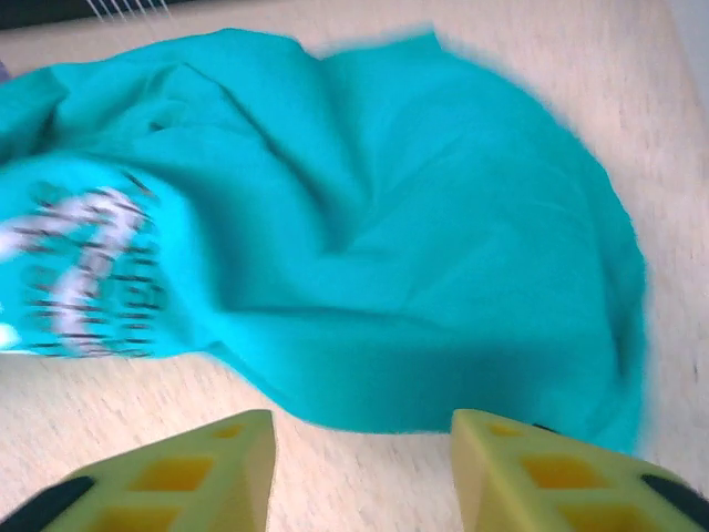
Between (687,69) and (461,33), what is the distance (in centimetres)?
19.2

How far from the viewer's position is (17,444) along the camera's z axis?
29.1cm

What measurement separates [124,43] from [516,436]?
26.52 inches

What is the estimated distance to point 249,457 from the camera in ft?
0.253

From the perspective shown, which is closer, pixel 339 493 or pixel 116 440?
pixel 339 493

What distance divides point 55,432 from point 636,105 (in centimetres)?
48.1

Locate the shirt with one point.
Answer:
(388, 245)

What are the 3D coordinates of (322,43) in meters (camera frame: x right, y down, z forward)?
(-0.036, -0.243, 0.463)

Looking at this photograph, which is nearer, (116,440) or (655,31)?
(116,440)

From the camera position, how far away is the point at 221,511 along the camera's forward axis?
6.3cm

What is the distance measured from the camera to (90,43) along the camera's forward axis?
1.918 feet

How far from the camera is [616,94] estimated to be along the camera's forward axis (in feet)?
1.109

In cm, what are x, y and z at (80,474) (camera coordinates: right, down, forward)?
(-4.3, 3.2, 6.6)

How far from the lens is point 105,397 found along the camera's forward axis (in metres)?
0.296

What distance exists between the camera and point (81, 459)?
0.904 feet

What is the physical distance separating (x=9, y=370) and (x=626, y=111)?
1.672ft

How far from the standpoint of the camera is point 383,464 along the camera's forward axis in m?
0.237

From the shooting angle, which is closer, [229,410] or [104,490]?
[104,490]
